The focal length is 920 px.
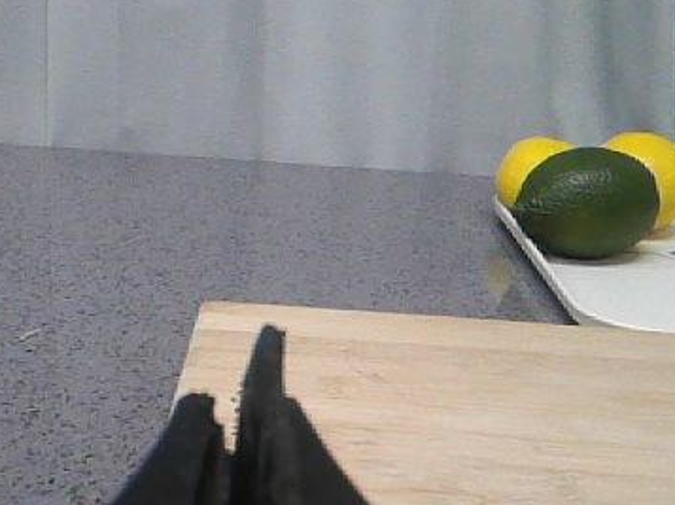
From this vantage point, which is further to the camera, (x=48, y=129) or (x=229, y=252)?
(x=48, y=129)

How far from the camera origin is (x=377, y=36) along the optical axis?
29.98 inches

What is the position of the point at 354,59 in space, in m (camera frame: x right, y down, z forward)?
(0.014, -0.159, 0.767)

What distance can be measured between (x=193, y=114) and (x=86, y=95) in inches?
3.63

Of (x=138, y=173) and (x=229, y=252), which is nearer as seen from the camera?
(x=229, y=252)

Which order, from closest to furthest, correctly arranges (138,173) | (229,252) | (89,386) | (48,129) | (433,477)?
(433,477)
(89,386)
(229,252)
(138,173)
(48,129)

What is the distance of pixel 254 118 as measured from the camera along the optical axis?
0.78 metres

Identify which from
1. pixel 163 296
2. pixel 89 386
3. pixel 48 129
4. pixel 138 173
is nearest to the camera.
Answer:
pixel 89 386

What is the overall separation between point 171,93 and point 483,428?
0.52 meters

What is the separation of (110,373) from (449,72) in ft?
1.57

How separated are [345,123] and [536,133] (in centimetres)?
15.9

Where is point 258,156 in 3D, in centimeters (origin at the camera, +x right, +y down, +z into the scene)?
(-6.8, -8.3, 79.2)

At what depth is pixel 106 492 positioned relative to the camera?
0.967 ft

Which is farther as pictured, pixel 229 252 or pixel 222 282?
pixel 229 252

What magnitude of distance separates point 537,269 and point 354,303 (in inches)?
4.56

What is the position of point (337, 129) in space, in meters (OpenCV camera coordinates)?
(0.000, -0.104, 0.787)

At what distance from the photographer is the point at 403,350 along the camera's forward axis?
0.39 metres

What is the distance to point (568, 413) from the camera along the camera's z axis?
34.7 cm

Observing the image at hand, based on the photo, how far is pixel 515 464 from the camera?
308 mm

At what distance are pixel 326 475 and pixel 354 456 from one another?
21.2cm

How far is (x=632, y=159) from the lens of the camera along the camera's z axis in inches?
22.50

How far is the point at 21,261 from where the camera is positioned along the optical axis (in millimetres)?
504

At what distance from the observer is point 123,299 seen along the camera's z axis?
1.512 ft
